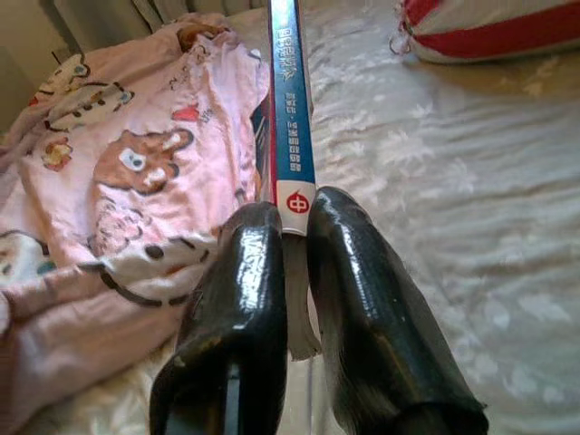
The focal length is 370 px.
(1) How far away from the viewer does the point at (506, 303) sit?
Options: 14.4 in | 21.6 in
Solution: 14.4 in
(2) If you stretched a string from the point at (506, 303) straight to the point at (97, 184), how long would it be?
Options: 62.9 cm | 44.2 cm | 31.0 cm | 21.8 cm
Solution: 62.9 cm
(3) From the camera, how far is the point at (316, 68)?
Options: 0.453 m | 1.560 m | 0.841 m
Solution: 0.841 m
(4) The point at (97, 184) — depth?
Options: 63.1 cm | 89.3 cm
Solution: 63.1 cm
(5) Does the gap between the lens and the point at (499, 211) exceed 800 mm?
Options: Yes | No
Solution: No
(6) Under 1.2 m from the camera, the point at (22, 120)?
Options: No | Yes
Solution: Yes
